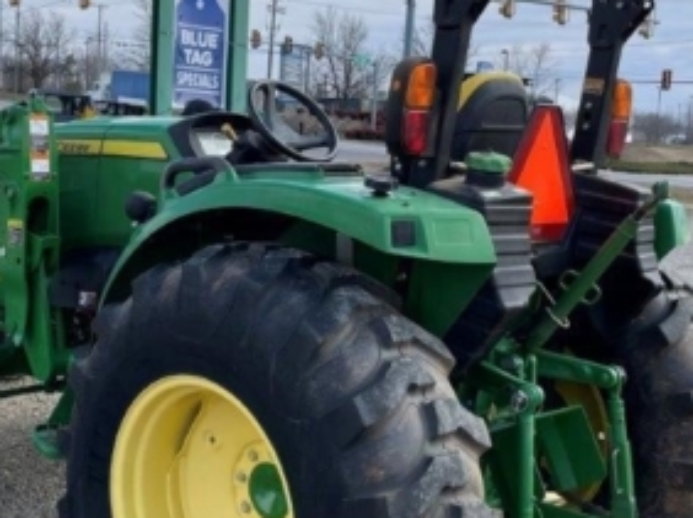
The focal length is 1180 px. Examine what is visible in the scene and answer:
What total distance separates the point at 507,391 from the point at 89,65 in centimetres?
6710

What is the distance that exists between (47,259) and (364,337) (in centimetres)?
240

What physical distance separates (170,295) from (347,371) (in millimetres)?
558

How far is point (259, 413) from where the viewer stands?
107 inches

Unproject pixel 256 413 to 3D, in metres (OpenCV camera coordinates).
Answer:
(-0.21, 0.36, 2.72)

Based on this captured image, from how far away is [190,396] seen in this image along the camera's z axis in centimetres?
303

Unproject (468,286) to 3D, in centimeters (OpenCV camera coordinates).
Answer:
(29, 7, 290)

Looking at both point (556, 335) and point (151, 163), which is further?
point (151, 163)

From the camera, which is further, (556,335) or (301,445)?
(556,335)

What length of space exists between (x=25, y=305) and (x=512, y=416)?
232 centimetres

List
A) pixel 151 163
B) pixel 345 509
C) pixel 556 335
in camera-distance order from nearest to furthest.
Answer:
pixel 345 509, pixel 556 335, pixel 151 163

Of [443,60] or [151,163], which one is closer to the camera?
[443,60]

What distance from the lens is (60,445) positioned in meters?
3.37

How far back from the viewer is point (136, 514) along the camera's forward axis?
10.2 ft

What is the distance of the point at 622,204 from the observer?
3.34 metres

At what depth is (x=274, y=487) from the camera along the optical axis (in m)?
2.97

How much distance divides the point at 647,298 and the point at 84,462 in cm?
173

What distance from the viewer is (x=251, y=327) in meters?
2.70

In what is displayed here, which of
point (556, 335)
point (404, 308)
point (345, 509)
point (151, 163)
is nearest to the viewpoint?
point (345, 509)

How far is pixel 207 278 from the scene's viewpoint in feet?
9.29

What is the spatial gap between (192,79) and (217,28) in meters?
0.65

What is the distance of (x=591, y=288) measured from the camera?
131 inches

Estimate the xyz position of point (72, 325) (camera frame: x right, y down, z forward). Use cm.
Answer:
(-113, 27, 478)
